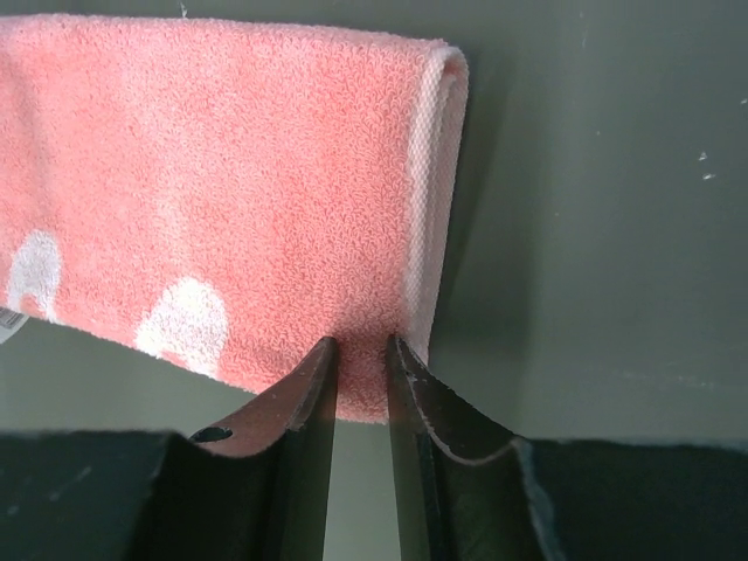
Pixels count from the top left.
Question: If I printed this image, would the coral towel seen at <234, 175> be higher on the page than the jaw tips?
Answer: Yes.

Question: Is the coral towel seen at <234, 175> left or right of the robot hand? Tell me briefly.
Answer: Left, judging by the image.

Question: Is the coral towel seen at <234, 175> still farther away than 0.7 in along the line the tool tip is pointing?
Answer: yes

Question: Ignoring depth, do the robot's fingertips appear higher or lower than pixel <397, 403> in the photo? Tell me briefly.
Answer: In the photo, the robot's fingertips appear higher than pixel <397, 403>.

